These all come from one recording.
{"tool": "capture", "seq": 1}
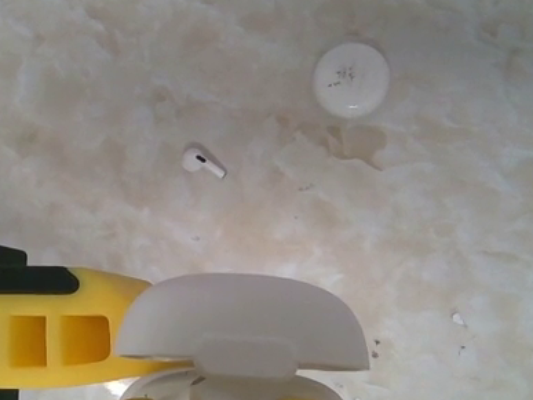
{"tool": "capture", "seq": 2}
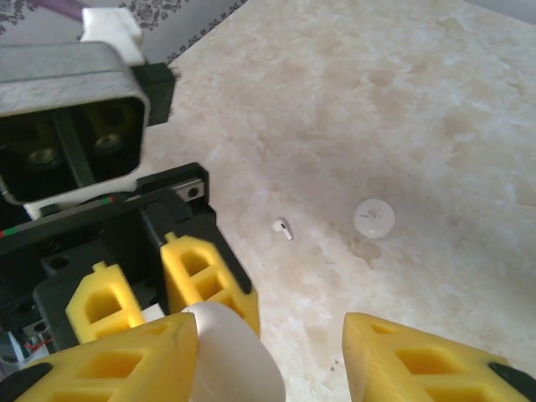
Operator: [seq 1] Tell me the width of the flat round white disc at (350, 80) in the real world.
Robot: About 48 millimetres
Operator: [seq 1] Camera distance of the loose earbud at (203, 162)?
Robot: About 384 millimetres
